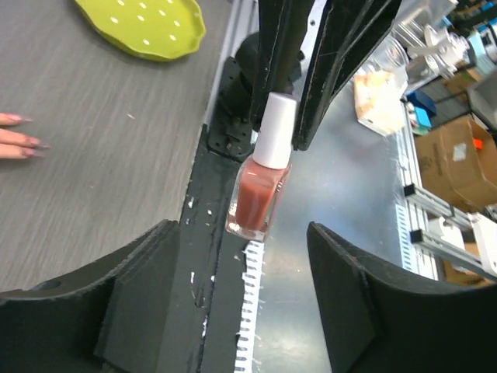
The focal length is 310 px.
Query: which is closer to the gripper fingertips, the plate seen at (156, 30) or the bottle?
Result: the bottle
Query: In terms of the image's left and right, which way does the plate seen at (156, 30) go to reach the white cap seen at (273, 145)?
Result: right
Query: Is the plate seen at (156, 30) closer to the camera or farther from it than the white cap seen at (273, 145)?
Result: farther
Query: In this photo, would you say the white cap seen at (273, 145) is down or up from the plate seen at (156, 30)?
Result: down
